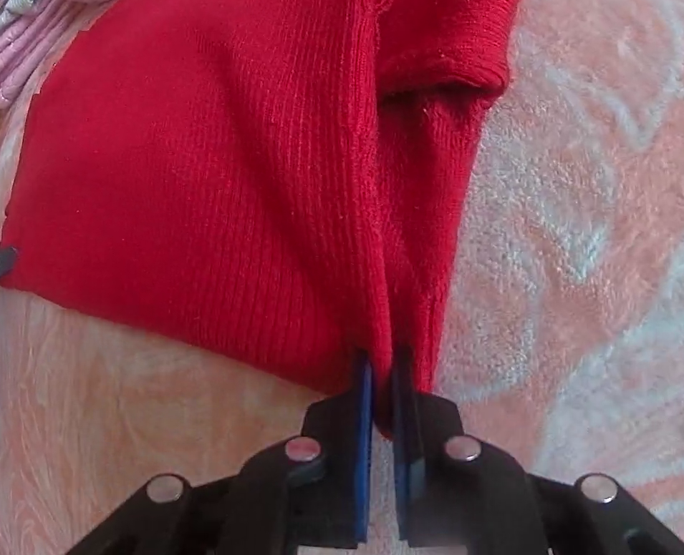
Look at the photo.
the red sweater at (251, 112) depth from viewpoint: 15 cm
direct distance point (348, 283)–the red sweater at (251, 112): 8 cm
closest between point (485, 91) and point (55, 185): Point (485, 91)
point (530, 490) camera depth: 6 cm
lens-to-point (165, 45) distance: 21 cm
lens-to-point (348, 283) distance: 12 cm
